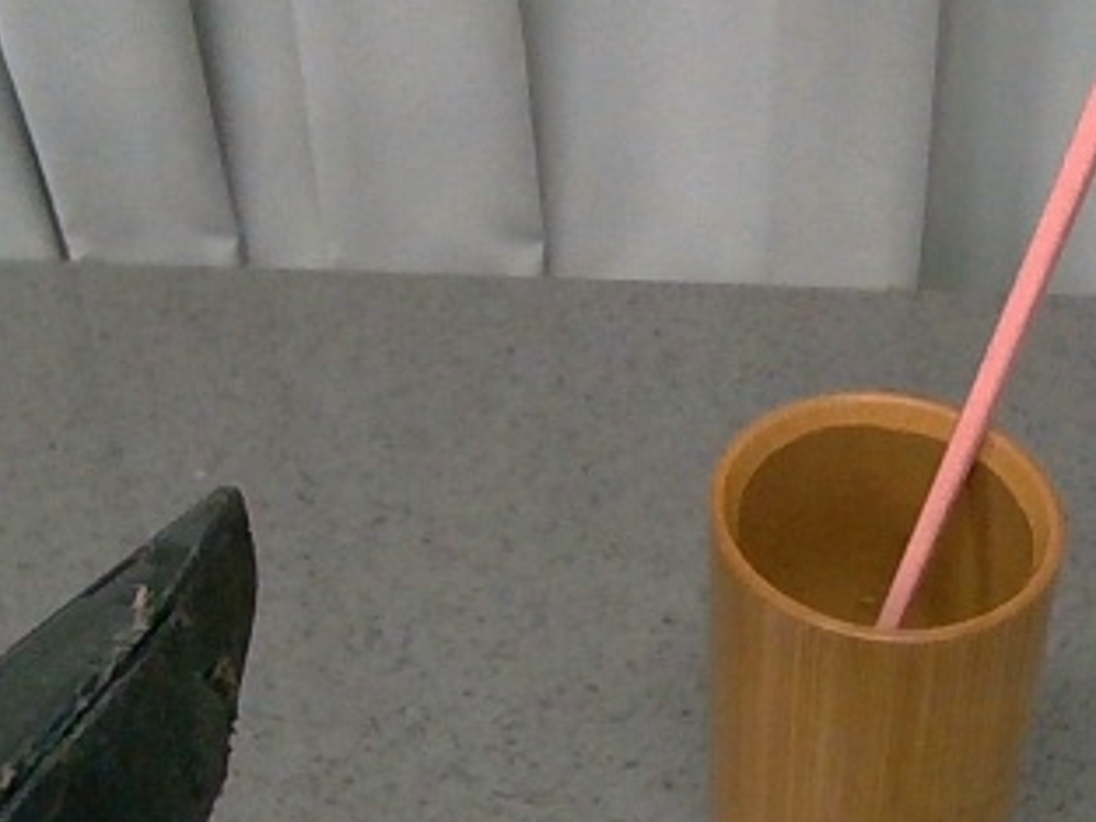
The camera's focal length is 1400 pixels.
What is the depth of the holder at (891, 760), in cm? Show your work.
Real size: about 7.4 cm
Edges: (716, 687), (1034, 687)
Size in the image = 1034 - 716 = 318 px
Depth = focal length * real size / size in the image = 1400 * 7.4 / 318 = 32.6 cm
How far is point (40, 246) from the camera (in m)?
0.649
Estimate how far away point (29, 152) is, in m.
0.624
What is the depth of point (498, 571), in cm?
48.1
